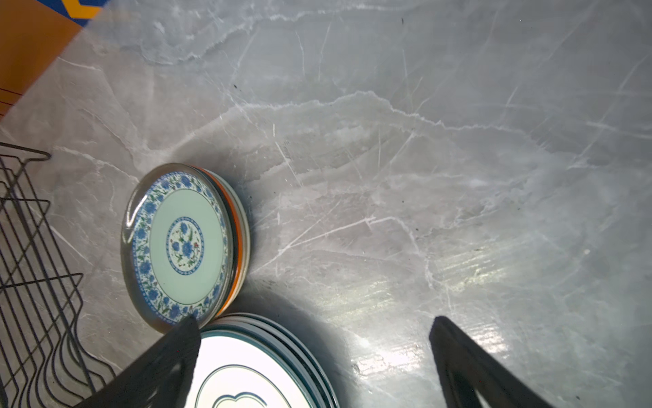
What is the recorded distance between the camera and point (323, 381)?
186mm

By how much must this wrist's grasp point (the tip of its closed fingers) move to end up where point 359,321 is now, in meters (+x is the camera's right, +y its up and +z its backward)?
(0.037, -0.051, -0.105)

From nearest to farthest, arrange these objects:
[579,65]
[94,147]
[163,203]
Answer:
[579,65]
[163,203]
[94,147]

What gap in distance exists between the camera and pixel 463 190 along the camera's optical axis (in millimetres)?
176

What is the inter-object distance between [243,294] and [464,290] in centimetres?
20.2

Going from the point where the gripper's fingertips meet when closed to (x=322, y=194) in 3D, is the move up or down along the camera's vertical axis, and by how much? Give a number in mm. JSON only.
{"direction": "up", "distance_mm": 53}

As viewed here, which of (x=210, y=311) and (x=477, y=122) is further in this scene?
(x=210, y=311)

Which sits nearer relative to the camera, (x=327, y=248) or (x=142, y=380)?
(x=142, y=380)

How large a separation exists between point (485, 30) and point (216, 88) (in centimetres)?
25.8

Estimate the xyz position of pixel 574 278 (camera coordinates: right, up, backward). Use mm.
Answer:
(172, -51, -154)

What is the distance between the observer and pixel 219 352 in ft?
0.675

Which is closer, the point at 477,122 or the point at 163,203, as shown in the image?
the point at 477,122

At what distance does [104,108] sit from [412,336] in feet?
1.528

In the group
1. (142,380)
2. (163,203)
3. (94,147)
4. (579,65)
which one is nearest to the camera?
(142,380)

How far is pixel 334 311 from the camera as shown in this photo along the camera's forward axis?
20.6 centimetres

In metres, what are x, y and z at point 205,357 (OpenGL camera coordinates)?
(-0.104, -0.139, -0.211)

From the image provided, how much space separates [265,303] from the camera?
0.751ft

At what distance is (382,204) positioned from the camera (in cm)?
19.6

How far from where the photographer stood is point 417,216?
0.612ft

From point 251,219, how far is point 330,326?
0.403ft

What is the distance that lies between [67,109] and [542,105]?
59.0cm

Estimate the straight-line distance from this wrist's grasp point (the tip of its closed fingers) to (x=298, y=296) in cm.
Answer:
13.1

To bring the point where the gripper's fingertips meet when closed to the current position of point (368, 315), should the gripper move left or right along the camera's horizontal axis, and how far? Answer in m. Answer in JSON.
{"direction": "right", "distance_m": 0.045}

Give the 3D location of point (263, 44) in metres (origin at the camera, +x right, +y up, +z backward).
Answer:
(-0.058, 0.150, -0.240)

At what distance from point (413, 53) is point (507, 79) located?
0.234ft

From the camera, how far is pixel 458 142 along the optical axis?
7.03 inches

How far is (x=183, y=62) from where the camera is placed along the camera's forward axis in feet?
0.911
